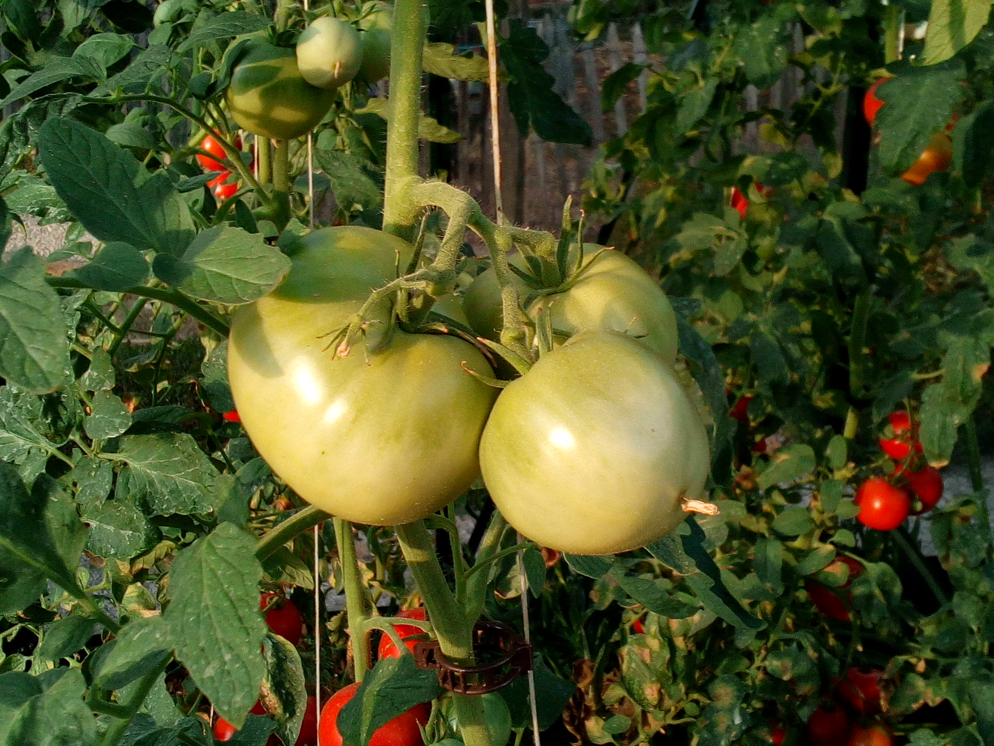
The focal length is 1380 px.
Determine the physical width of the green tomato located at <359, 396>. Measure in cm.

8.0 cm.

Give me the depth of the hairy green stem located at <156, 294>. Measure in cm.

41.3 cm.

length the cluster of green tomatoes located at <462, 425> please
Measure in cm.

13.8 cm.

